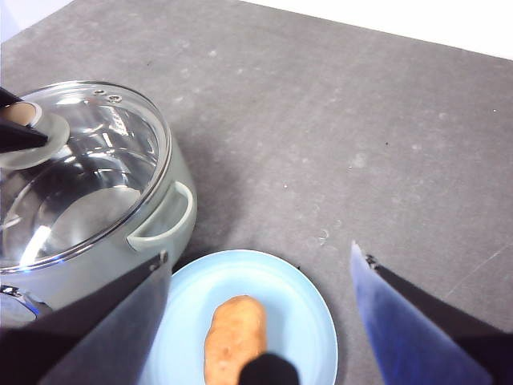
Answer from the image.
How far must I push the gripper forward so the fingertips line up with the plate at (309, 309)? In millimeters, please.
196 millimeters more.
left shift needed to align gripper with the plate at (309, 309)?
no
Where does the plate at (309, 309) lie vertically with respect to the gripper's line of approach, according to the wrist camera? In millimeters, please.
Offset is 182 millimeters down.
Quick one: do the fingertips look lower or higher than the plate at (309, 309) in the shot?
The fingertips are higher in the shot.
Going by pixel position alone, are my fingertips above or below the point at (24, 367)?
The fingertips appear above the point at (24, 367) in the image.
